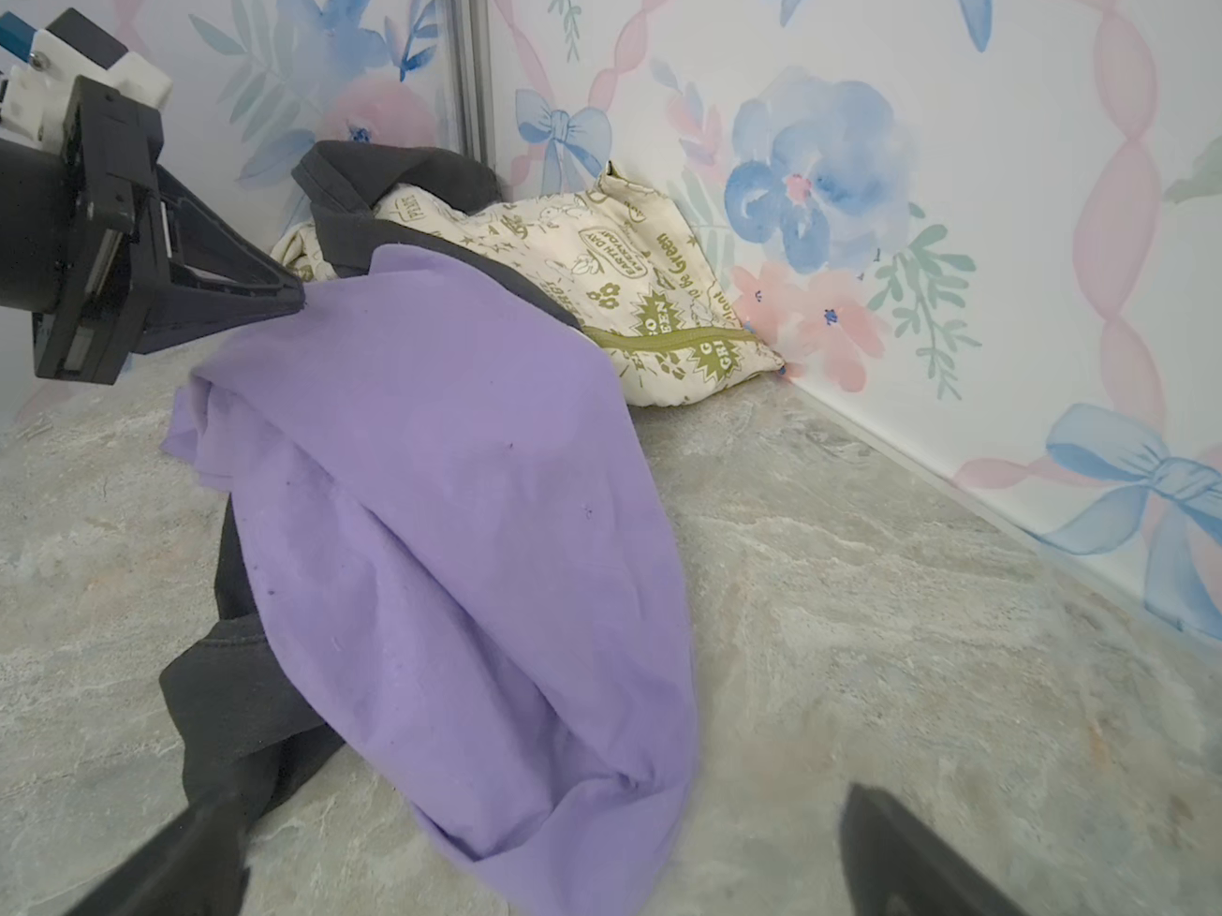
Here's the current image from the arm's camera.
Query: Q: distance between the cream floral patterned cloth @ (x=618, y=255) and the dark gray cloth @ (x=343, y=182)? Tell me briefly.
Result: My estimate is 23.5 cm.
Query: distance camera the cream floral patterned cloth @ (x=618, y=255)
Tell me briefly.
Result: Roughly 55.7 cm from the viewpoint.
